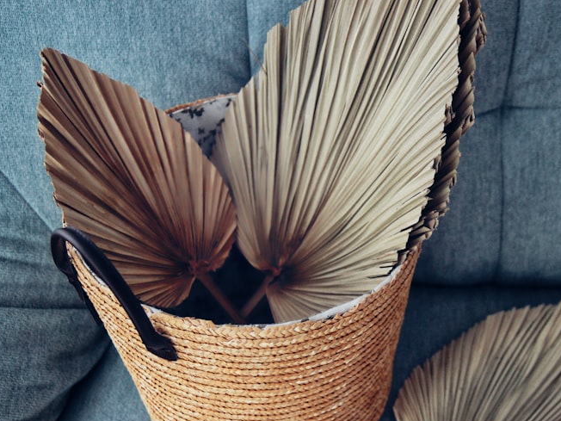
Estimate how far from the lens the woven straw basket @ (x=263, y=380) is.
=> 0.671 m.
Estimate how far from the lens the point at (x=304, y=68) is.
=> 0.763 m.
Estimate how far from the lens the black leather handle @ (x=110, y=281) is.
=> 0.587 m.
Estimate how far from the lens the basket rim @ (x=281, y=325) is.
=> 0.629 m.
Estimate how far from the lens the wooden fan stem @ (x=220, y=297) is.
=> 0.797 m.
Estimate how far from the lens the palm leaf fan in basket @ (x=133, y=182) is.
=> 0.745 m.
